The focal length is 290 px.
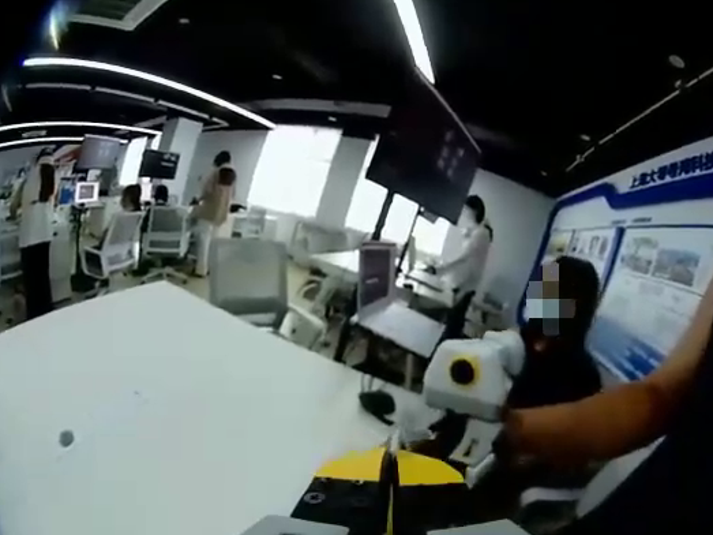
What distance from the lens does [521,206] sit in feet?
11.960

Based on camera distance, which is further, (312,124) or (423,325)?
(312,124)

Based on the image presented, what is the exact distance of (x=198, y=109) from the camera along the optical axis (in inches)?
165.04

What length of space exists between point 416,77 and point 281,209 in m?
4.530

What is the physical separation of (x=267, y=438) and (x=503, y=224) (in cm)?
410.2

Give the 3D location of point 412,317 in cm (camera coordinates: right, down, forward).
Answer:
(20.4, 18.1, 103.2)

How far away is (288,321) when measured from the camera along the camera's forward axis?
1.503 meters

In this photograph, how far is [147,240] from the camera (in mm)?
2344

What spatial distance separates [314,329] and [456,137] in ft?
3.435

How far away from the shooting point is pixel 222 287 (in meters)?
1.304

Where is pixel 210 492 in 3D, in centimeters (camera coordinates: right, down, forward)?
(-23.7, 31.7, 29.4)

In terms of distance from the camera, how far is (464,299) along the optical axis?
224.6 cm

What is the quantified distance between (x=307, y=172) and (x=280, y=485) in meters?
4.846

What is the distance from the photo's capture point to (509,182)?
3694 mm

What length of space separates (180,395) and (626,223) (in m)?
2.641

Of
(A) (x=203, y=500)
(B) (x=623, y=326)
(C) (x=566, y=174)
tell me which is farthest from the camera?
(C) (x=566, y=174)

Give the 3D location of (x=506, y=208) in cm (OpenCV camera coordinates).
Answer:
(211.7, -92.9, 371.9)

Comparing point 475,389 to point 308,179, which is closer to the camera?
point 475,389

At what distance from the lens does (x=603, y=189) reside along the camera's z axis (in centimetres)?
197.0

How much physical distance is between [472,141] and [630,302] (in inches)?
55.54

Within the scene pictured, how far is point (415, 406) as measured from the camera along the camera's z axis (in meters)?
0.663

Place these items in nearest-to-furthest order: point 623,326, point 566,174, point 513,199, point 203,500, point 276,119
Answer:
point 203,500
point 623,326
point 566,174
point 513,199
point 276,119

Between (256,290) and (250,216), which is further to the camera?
(250,216)
